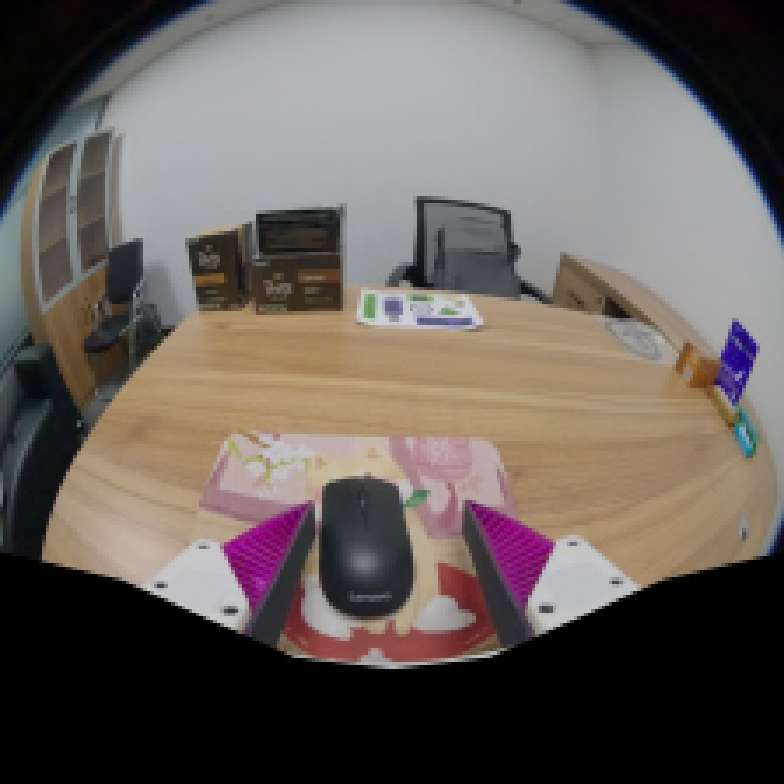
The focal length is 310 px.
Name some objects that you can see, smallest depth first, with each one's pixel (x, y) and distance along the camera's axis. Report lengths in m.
1. black computer mouse: [365, 551], 0.163 m
2. pink mouse pad: [250, 491], 0.222 m
3. brown cardboard box: [218, 267], 0.424 m
4. brown cardboard box: [309, 281], 0.442 m
5. wooden cabinet: [582, 285], 1.041 m
6. black office chair: [432, 211], 1.097 m

